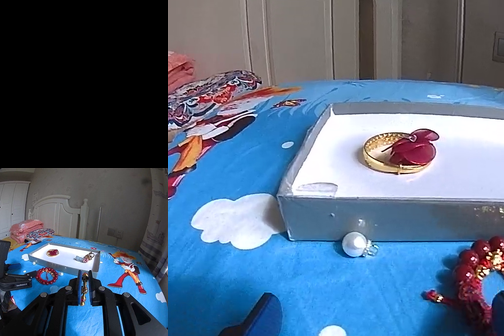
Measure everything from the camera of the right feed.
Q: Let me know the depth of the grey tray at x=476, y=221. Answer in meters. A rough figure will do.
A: The grey tray at x=476, y=221 sits about 0.15 meters away.
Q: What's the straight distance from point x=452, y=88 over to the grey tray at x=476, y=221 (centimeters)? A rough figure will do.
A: Close to 37 centimeters.
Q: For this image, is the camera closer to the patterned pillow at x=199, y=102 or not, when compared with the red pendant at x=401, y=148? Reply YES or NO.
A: NO
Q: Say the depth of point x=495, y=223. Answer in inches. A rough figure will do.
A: Point x=495, y=223 sits about 6 inches away.
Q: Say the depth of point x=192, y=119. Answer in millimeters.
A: Estimated at 643 millimeters.
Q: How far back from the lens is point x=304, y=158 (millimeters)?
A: Its depth is about 220 millimeters.
